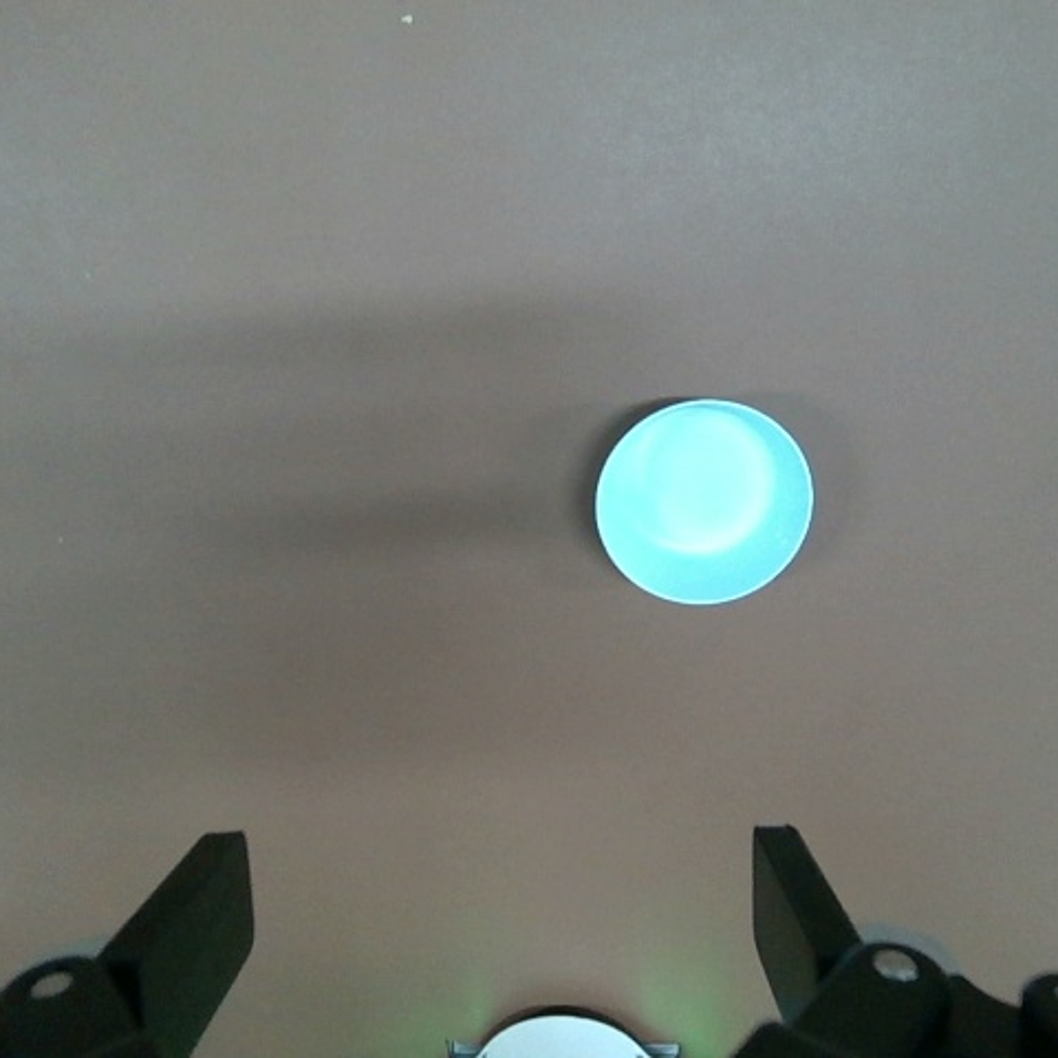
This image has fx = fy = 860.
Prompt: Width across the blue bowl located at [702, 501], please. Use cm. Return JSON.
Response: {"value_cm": 12.5}

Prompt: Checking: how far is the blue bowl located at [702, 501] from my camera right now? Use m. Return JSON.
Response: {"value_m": 0.519}

